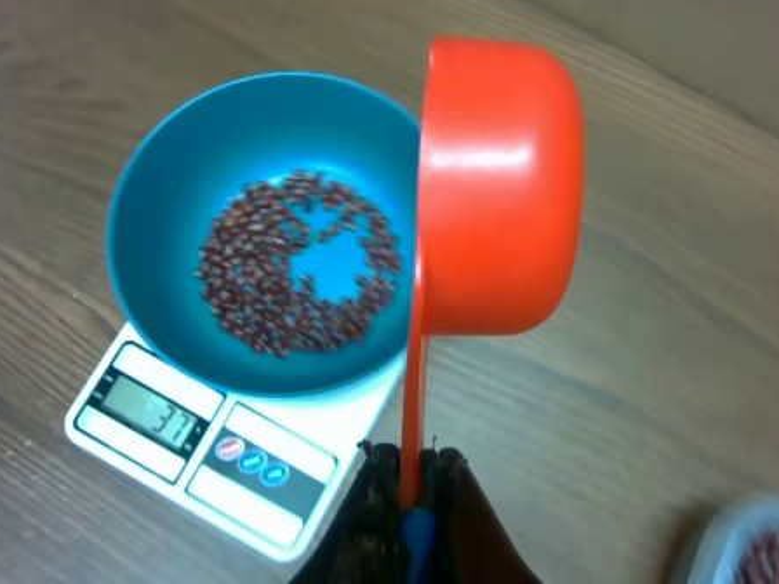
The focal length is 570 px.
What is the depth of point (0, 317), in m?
0.340
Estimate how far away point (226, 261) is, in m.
0.320
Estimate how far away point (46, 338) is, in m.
0.339
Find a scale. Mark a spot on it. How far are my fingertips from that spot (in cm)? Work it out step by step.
Where the fingertips would meet: pixel (429, 476), depth: about 9.5 cm
Scale: pixel (244, 456), depth: about 31.2 cm
Forward = object depth - fingertip depth = 31.2 - 9.5 = 21.7 cm
Right of the fingertips: about -10.3 cm
Down from the fingertips: about 6.9 cm
Distance = sqrt(forward^2 + right^2 + down^2) = sqrt(21.7^2 + (-10.3)^2 + 6.9^2) = 25.0 cm
